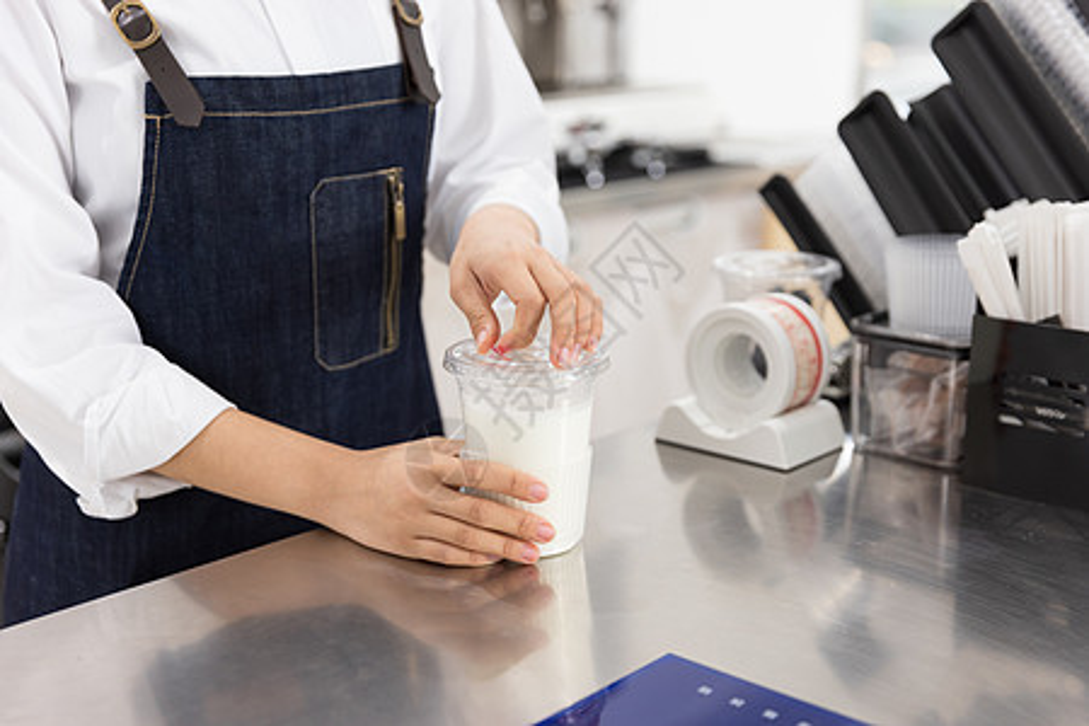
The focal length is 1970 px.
In this picture, how far from the camera is the shirt cuff?
Answer: ~1.2 m.
In this picture, how far from the camera is the clear acrylic container at x=908, y=393?
Answer: ~1.4 m.
In this picture, how far from the camera is the clear cup lid at x=523, y=366?
Answer: ~1.2 m.
In this picture, how far from the camera is pixel x=231, y=107?
Answer: ~1.3 m.
In this picture, how far from the camera is the plastic cup at x=531, y=427?
Answer: ~1.2 m.
In this picture, how far from the camera is the tape dispenser?
Answer: ~1.4 m.
